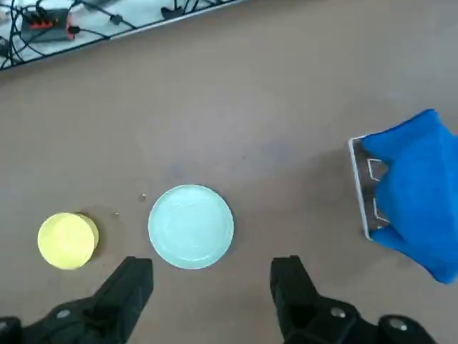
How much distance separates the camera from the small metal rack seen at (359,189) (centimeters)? around 60.4 cm
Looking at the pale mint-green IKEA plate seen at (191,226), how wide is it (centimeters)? around 18.7 cm
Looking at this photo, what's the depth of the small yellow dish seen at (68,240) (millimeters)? around 611 mm
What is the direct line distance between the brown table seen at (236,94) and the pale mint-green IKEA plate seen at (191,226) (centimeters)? around 30.4 cm
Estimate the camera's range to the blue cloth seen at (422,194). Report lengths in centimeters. around 44.6 cm
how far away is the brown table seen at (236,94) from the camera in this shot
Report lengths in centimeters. around 59.2 cm
